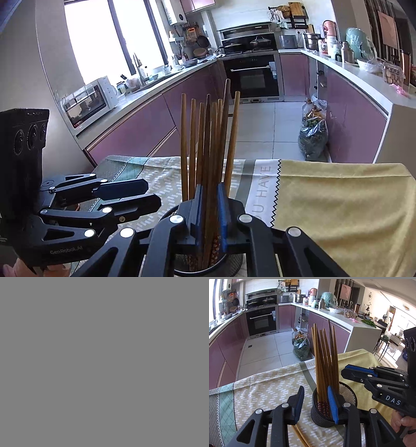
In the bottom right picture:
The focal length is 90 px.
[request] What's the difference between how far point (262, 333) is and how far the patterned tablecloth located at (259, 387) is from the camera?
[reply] 172.5 cm.
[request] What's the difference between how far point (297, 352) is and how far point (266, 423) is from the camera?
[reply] 131.9 cm.
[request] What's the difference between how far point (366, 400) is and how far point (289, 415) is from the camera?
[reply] 17.9 cm.
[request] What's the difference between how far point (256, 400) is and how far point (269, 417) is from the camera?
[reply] 15.1 cm.
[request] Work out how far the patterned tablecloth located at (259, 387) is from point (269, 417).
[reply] 22.5 cm.
